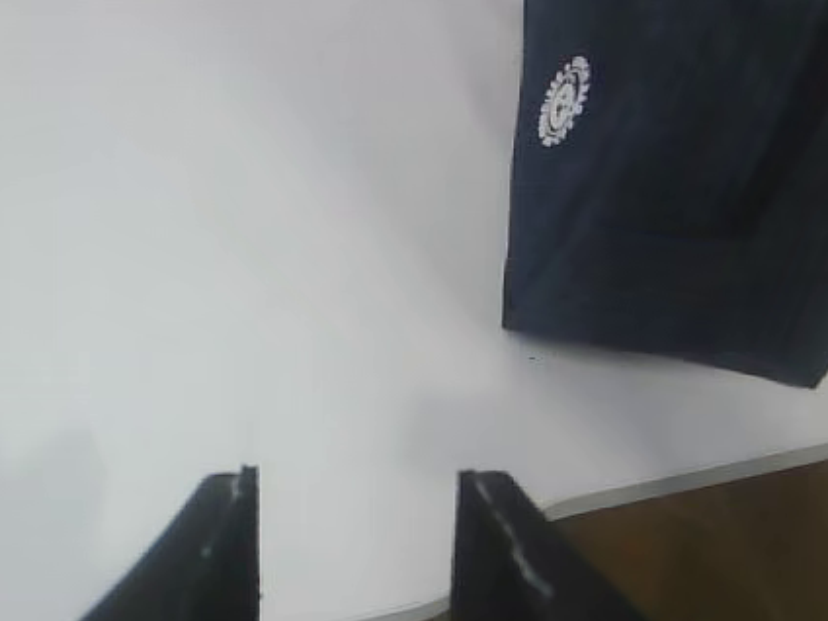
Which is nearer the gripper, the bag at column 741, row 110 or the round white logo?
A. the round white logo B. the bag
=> B
